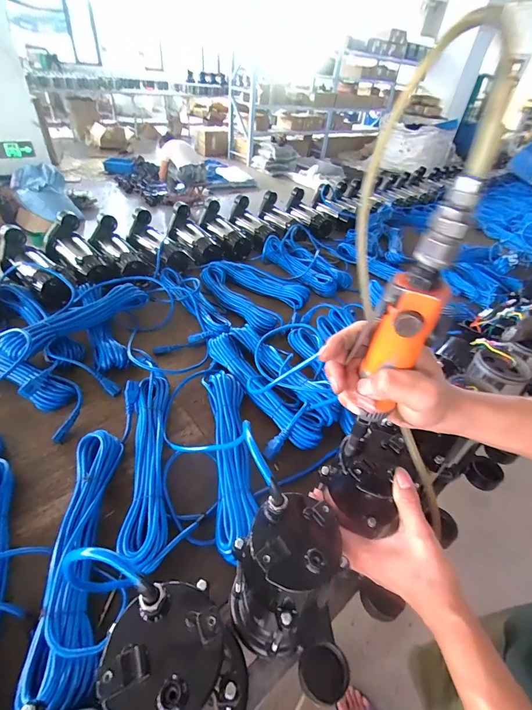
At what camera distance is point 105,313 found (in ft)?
2.768

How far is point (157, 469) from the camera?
1.778 ft

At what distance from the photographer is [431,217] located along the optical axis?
1.797 metres

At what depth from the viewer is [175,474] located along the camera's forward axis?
0.566 m

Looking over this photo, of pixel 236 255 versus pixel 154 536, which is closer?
pixel 154 536

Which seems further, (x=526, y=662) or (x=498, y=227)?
(x=498, y=227)

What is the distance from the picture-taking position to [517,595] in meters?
1.185

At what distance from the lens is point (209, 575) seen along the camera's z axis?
0.471 m

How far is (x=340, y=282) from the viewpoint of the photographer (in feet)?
3.552

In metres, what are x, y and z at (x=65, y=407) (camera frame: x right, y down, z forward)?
(-0.405, 0.105, 0.668)

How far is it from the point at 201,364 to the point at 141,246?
24.05 inches

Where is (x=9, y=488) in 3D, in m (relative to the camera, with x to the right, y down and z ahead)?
(-0.400, 0.207, 0.513)

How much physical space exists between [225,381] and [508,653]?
22.00 inches

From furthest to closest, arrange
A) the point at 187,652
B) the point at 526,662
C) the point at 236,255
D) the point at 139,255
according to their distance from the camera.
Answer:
1. the point at 236,255
2. the point at 139,255
3. the point at 526,662
4. the point at 187,652

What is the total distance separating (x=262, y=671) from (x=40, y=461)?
479mm

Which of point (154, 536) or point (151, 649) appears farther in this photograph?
point (154, 536)

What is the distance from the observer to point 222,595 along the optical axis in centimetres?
45.3

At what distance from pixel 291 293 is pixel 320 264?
22.0 cm

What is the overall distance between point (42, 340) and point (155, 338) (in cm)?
24.6

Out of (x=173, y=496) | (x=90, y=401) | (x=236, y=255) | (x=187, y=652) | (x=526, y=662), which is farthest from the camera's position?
(x=236, y=255)

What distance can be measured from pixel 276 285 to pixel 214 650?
0.926 m

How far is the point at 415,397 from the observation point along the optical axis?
0.247 meters

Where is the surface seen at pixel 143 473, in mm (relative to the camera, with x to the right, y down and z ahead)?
(-198, 190, 531)
